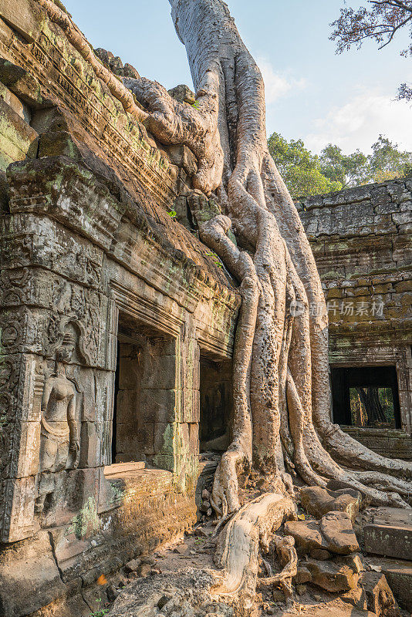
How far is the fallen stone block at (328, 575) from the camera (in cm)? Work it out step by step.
Edges: (305, 565), (358, 578)
Physical size ≈ 36.6 cm
Size in pixels = √((358 − 305)² + (578 − 565)²) = 55 px
Focal length ≈ 460 px
Depth = focal length × physical size / size in pixels = 460 × 36.6 / 55 = 306.1 cm
